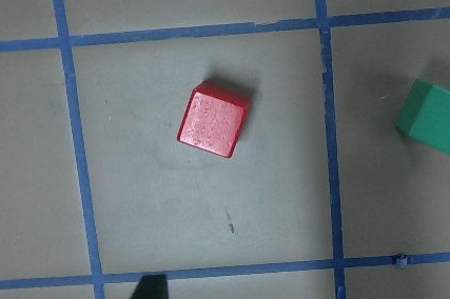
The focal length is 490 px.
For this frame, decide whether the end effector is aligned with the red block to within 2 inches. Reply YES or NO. NO.
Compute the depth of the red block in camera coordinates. 16.1 inches or so.
